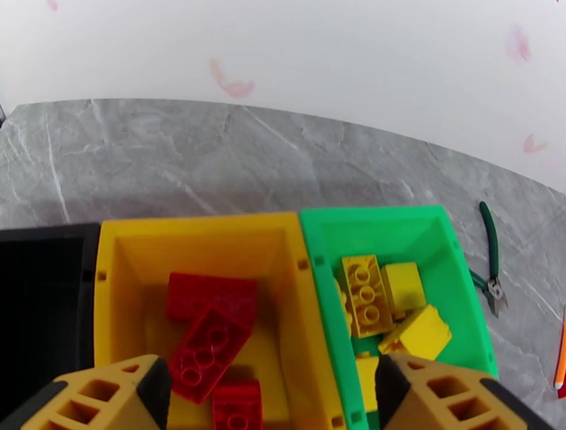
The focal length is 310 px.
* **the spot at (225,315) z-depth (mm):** 182
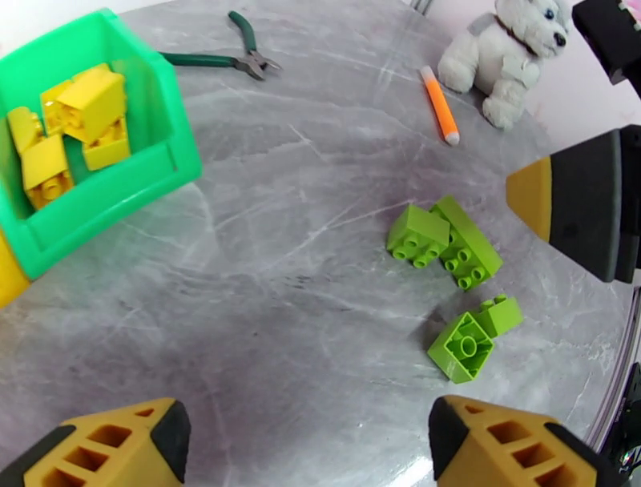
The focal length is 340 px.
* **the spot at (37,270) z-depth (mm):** 125
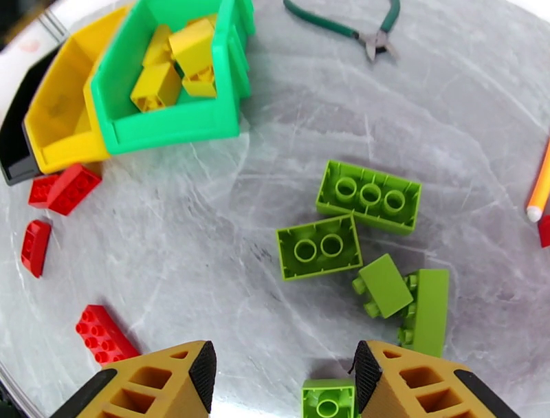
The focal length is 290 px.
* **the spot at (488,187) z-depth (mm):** 179
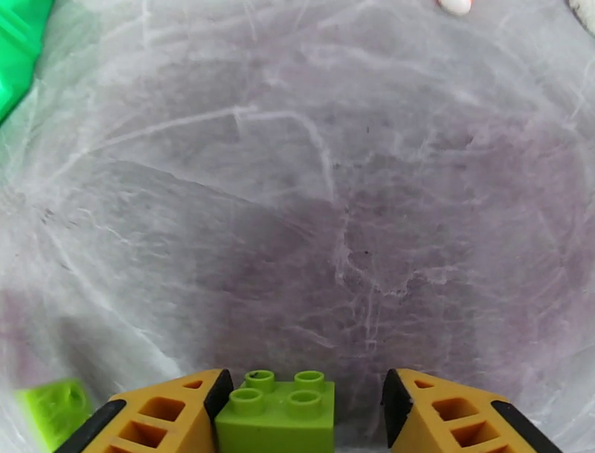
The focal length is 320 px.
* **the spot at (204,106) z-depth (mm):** 109
